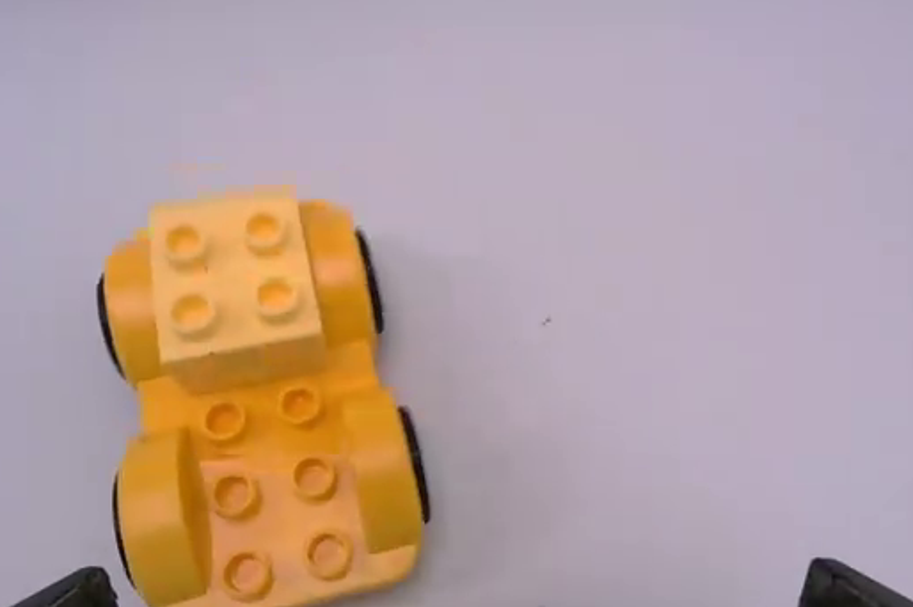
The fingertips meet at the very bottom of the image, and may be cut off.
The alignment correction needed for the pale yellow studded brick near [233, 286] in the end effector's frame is 4.6 cm left and 2.2 cm up.
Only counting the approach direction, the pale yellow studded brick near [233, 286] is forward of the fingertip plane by 6.2 cm.
